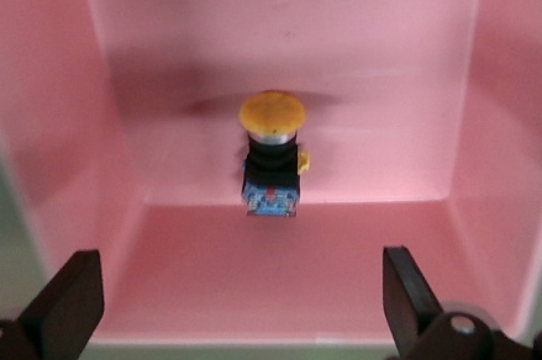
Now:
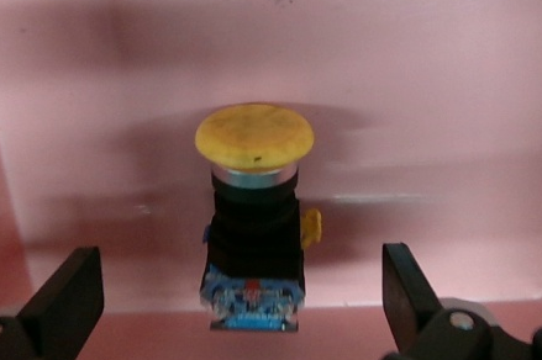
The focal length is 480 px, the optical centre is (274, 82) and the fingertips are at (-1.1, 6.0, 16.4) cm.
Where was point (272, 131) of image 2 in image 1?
[282, 113]
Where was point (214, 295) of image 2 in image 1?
[249, 197]
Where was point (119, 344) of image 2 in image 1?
[194, 222]
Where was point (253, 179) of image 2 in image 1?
[272, 140]
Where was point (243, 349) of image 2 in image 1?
[265, 226]
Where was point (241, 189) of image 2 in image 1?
[264, 145]
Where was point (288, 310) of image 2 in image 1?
[290, 205]
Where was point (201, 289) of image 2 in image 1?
[242, 194]
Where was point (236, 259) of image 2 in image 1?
[261, 178]
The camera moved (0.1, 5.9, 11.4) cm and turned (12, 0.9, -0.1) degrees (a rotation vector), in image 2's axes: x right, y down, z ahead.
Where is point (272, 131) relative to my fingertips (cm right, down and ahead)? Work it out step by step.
In image 1: (282, 113)
Lens distortion: small
Corrected for the turn = (282, 113) rotated by (-12, -0.9, 0.1) degrees = (274, 217)
Parallax in y = 217 - 131 = 86 px
Pixels from centre = 217 - 82 = 135 px
Depth = (focal length × move down - pixels from centre × move ahead) / parallax = (480 × 5.9 - 135 × 11.4) / 86 = (2832 - 1539) / 86 = 1293 / 86 = 15.0 cm
Right of the camera = (x - centre x) × depth / focal length = (272 - 274) × 15.0 / 480 = -0.1 cm
Down from the camera = (y - centre y) × depth / focal length = (131 - 82) × 15.0 / 480 = 1.5 cm
Offset = (right, down, depth) - fingertips = (-0.1, 1.5, 15.0) - (-1.1, 6.0, 16.4) = (1.0, -4.5, -1.4) cm
Between the fingers? no
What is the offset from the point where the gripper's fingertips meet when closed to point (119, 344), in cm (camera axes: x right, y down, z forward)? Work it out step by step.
In image 1: (194, 222)
Lens distortion: small
Corrected for the turn = (194, 222) rotated by (-12, -0.9, 0.1) degrees = (178, 340)
Parallax in x = 178 - 119 = 59 px
Pixels from centre = 178 - 274 = -96 px
Depth = (focal length × move right - pixels from centre × move ahead) / parallax = (480 × 0.1 - (-96) × 11.4) / 59 = (48 - (-1094.4)) / 59 = 1142.4 / 59 = 19.4 cm
Right of the camera ≈ -6.3 cm
Down from the camera ≈ 10.8 cm
Offset = (right, down, depth) - fingertips = (-6.3, 10.8, 19.4) - (-1.1, 6.0, 16.4) = (-5.2, 4.8, 3.0) cm
Between the fingers? no
